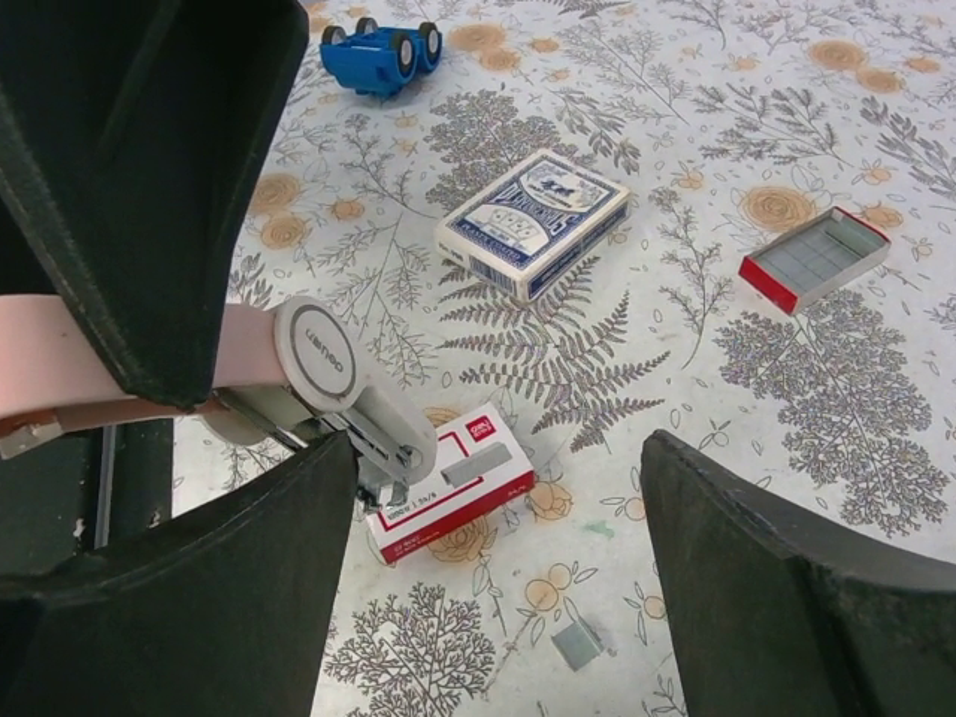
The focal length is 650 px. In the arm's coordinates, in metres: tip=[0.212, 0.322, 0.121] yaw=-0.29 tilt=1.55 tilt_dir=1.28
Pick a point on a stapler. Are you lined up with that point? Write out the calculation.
Stapler: pixel (2, 374)
Going straight down, the gripper lands at: (518, 609)
Error right in the image ≈ -0.056 m
Error up in the image ≈ -0.030 m (measured parallel to the ground, though from here the point appears above the landing spot)
Image right, in the arm's axes = (cos(yaw), sin(yaw)) = (cos(-0.29), sin(-0.29)) = (0.958, -0.286)
Image up, in the arm's axes = (-sin(yaw), cos(yaw)) = (0.286, 0.958)
Move = error right · image right + error up · image up = -0.056 · (0.958, -0.286) + (-0.030) · (0.286, 0.958) = (-0.062, -0.013) m
Target = tip + move = (0.212, 0.322) + (-0.062, -0.013) = (0.150, 0.309) m
Length of the move = √((-0.062)² + (-0.013)²) = 0.063 m
Lined up (within 0.02 m)? 0.063 ≥ 0.02, so no
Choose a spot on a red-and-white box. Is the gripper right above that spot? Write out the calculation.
Red-and-white box: pixel (442, 507)
Going straight down, the gripper lands at: (518, 609)
Error right in the image ≈ -0.027 m
Error up in the image ≈ 0.035 m
Image right, in the arm's axes = (cos(yaw), sin(yaw)) = (cos(-0.29), sin(-0.29)) = (0.958, -0.286)
Image up, in the arm's axes = (-sin(yaw), cos(yaw)) = (0.286, 0.958)
Move = error right · image right + error up · image up = -0.027 · (0.958, -0.286) + 0.035 · (0.286, 0.958) = (-0.016, 0.041) m
Target = tip + move = (0.212, 0.322) + (-0.016, 0.041) = (0.196, 0.363) m
Length of the move = √((-0.016)² + 0.041²) = 0.044 m
Lined up (within 0.02 m)? 0.044 ≥ 0.02, so no
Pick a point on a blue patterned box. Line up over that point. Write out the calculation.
Blue patterned box: pixel (517, 235)
Going straight down, the gripper lands at: (518, 609)
Error right in the image ≈ 0.005 m
Error up in the image ≈ 0.182 m
Image right, in the arm's axes = (cos(yaw), sin(yaw)) = (cos(-0.29), sin(-0.29)) = (0.958, -0.286)
Image up, in the arm's axes = (-sin(yaw), cos(yaw)) = (0.286, 0.958)
Move = error right · image right + error up · image up = 0.005 · (0.958, -0.286) + 0.182 · (0.286, 0.958) = (0.057, 0.173) m
Target = tip + move = (0.212, 0.322) + (0.057, 0.173) = (0.269, 0.495) m
Length of the move = √(0.057² + 0.173²) = 0.182 m
Lined up before the move (within 0.02 m)? 0.182 ≥ 0.02, so no
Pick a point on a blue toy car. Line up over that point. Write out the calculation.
Blue toy car: pixel (375, 59)
Going straight down, the gripper lands at: (518, 609)
Error right in the image ≈ -0.083 m
Error up in the image ≈ 0.336 m
Image right, in the arm's axes = (cos(yaw), sin(yaw)) = (cos(-0.29), sin(-0.29)) = (0.958, -0.286)
Image up, in the arm's axes = (-sin(yaw), cos(yaw)) = (0.286, 0.958)
Move = error right · image right + error up · image up = -0.083 · (0.958, -0.286) + 0.336 · (0.286, 0.958) = (0.017, 0.346) m
Target = tip + move = (0.212, 0.322) + (0.017, 0.346) = (0.229, 0.668) m
Length of the move = √(0.017² + 0.346²) = 0.346 m
Lined up before the move (within 0.02 m)? 0.346 ≥ 0.02, so no
